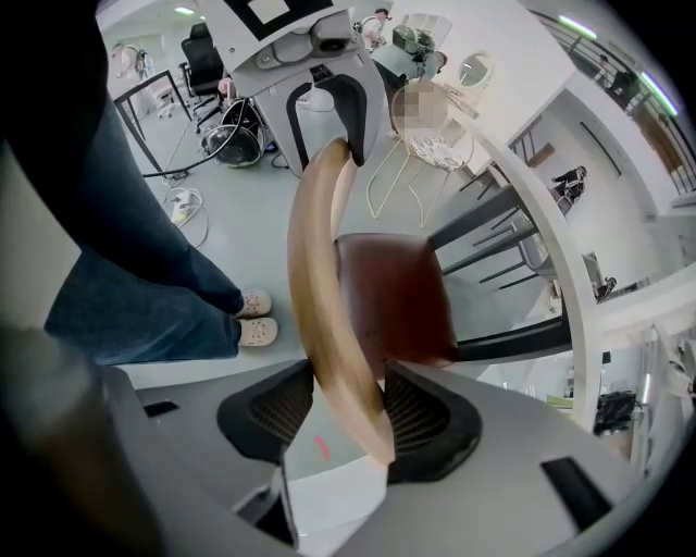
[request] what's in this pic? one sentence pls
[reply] A wide-angle view of two grippers holding a curved wooden piece in front of a dark-seated chair, with a person standing on the left.
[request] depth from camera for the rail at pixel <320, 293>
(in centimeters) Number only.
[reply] 10.2
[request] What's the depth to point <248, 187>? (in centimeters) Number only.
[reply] 84.0
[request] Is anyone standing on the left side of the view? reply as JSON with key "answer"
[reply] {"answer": "yes"}
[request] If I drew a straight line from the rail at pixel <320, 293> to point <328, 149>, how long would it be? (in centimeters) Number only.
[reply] 12.6
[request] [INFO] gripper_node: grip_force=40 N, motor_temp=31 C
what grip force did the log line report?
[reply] 40 N
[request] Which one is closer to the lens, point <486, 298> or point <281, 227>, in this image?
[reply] point <281, 227>
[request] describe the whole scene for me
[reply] A gripper with black fingertips holds a curved brown wooden piece, with a second gripper at the other end of it. Behind it is a chair with a dark reddish-brown seat on a pale floor, and someone in jeans and light clogs stands to the left. The background is a bright indoor space with a black office chair, cables and white furniture.
